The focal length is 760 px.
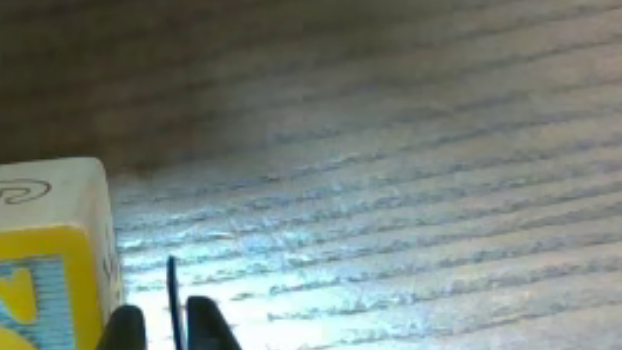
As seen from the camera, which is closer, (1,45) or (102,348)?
(102,348)

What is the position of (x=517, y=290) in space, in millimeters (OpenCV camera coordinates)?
(33, 18, 138)

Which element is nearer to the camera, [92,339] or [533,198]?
[92,339]

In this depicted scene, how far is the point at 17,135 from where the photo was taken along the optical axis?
114 mm

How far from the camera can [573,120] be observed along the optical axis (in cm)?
13.2

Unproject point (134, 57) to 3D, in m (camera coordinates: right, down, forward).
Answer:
(-0.027, -0.018, 0.114)

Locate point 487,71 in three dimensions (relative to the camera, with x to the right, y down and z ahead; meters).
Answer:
(0.027, -0.016, 0.126)

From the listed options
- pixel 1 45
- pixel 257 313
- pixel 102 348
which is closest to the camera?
pixel 102 348

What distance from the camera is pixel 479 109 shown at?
0.128 m

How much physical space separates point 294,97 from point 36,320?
0.052 meters

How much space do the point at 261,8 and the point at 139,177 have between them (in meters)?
0.033

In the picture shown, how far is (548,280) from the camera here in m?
0.139

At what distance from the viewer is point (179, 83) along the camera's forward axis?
0.382 ft

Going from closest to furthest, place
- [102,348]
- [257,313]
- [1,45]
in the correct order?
[102,348] → [1,45] → [257,313]

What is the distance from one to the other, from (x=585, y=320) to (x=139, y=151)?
0.261 feet

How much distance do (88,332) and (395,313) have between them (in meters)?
0.058

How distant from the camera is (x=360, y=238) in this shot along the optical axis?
0.130 m

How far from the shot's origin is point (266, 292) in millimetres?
129

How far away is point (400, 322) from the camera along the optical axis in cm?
13.6

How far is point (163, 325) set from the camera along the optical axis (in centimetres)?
8.7

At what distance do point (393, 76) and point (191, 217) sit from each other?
0.039 meters

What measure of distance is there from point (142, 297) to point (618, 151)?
0.262 feet

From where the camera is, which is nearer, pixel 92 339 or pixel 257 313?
pixel 92 339
